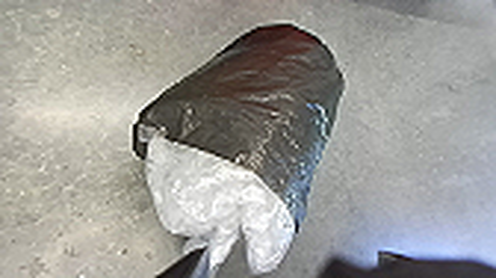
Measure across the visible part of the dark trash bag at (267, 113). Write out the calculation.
Real size ≈ 21.9 cm
Endpoints: (184, 77), (325, 139)
Apparent size = √((325 − 184)² + (139 − 77)²) = 154 px
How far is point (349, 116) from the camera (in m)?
0.747
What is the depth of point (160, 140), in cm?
33.8
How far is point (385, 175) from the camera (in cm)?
74.5
